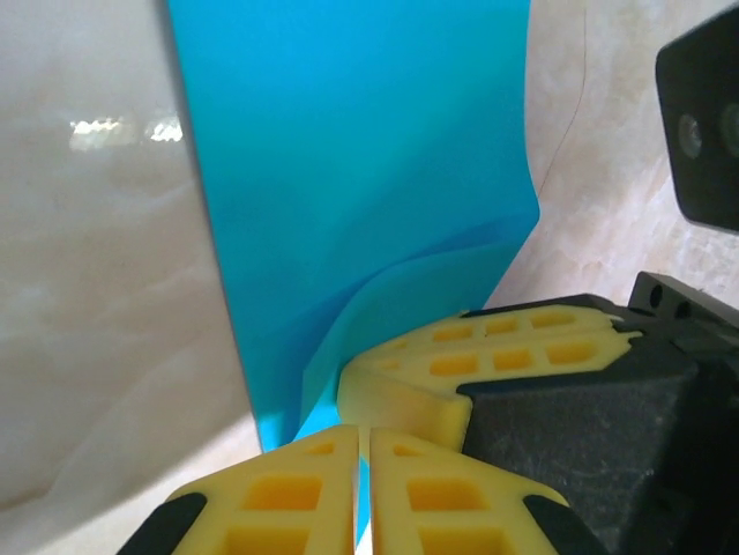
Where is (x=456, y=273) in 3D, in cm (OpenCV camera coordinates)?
(2.7, -0.2, 12.9)

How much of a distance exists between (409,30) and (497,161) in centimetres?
4.8

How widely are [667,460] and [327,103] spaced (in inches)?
3.45

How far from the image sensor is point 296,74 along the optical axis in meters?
0.083

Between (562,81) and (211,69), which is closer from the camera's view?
(211,69)

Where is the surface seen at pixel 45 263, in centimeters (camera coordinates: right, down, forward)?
(-4.7, -0.3, 6.7)

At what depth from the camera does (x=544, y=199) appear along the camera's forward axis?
0.499 ft

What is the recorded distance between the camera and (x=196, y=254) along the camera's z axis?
0.082 meters

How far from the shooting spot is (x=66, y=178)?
6.6 centimetres

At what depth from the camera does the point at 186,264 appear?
81mm

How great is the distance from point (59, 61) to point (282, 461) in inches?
2.63

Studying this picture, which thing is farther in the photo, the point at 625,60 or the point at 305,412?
the point at 625,60

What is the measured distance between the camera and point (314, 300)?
0.101 metres

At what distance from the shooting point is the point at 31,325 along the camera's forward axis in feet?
0.225

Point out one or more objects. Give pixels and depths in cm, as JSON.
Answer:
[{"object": "paper", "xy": [370, 186], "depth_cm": 10.2}]

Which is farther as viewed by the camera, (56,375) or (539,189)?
(539,189)

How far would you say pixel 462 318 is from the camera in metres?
0.121

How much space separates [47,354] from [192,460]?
0.037 meters
